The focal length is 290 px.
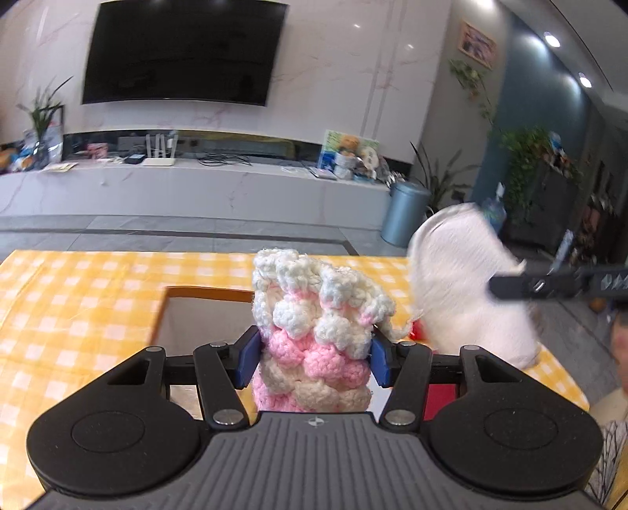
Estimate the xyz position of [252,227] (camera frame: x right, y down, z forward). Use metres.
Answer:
(-0.362, -0.196, 1.664)

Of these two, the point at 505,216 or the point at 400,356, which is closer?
the point at 400,356

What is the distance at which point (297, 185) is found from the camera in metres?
1.710

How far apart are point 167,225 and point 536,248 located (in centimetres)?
365.0

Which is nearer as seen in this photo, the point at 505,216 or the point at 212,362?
the point at 212,362

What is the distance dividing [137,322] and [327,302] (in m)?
0.362

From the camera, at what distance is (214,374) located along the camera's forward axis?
0.268 ft

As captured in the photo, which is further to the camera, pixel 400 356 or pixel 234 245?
pixel 234 245

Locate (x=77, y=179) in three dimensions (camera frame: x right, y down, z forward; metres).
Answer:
(-1.425, -0.496, 1.277)

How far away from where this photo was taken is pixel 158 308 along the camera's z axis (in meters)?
0.251

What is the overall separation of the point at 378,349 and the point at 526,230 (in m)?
3.204

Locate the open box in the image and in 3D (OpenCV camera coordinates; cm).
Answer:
(204, 314), at (-12.3, 5.8, 30.6)

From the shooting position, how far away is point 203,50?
1.260 m

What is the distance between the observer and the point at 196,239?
4.687 ft

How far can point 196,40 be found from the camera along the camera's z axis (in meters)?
1.212

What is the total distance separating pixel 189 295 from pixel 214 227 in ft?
4.527

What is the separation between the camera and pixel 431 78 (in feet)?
5.773

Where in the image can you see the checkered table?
[78, 298]

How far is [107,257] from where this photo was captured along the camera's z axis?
47.6 centimetres
